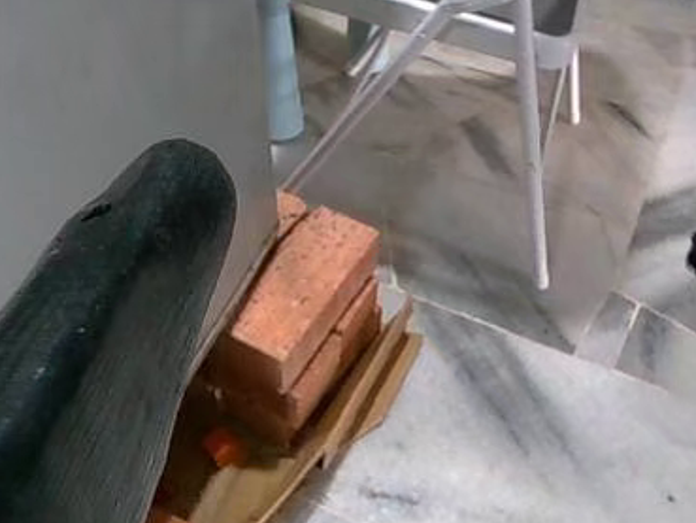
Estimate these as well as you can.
Q1. Please report the distance between the lens and point (430, 248).
A1. approximately 45 inches

Q2. What is the depth value of point (353, 471)?
A2. approximately 36 inches

Q3. Let me know whether point (540, 252) is farther from the camera than 20 inches. Reply YES or NO.
A3. YES

Q4. What distance is there between point (359, 320) and point (630, 495)?
A4. approximately 15 inches

Q5. What distance separates point (353, 471) from point (127, 21)?
A5. approximately 24 inches

Q6. What depth does the camera see point (217, 193) at?
A6. approximately 4 inches

Q7. how far away is point (630, 495) from the camera in this shot
A7. approximately 35 inches

